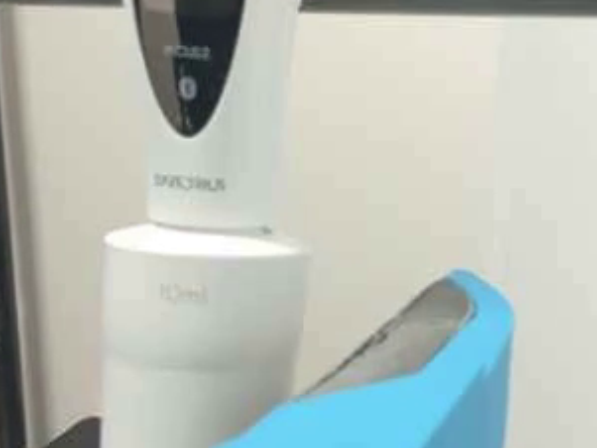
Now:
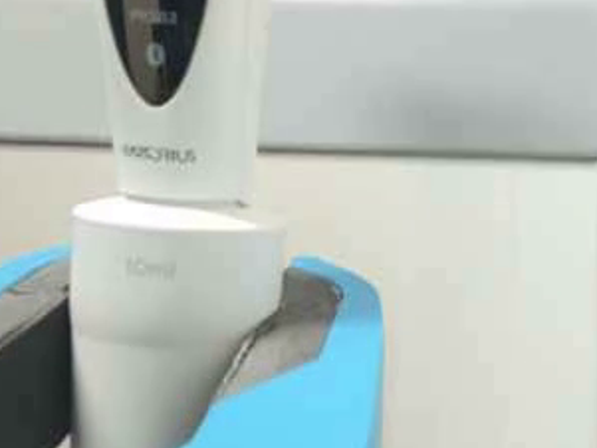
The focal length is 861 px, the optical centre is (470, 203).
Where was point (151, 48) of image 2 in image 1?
moved
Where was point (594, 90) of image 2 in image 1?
out of view
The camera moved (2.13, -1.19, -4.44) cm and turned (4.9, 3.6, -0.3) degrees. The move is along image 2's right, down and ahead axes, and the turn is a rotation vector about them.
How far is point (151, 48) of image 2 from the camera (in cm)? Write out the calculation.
Match in image 1: it moved, so can't triangulate
Depth by eye ≈ 10.4 cm
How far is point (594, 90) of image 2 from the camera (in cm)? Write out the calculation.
Match in image 1: out of view, so can't triangulate
Depth by eye ≈ 21.3 cm
